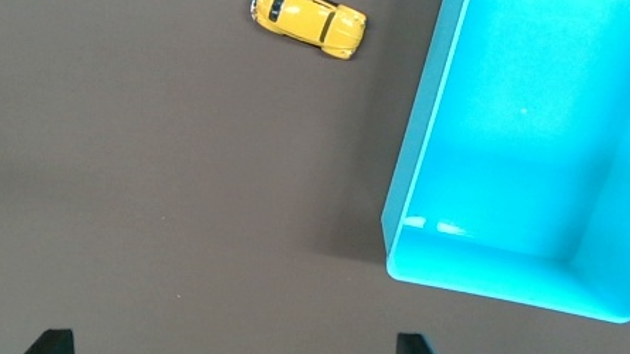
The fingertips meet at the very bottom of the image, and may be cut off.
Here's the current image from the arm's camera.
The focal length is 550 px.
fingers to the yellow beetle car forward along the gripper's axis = 36.2 cm
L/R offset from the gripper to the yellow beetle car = 2.5 cm to the right
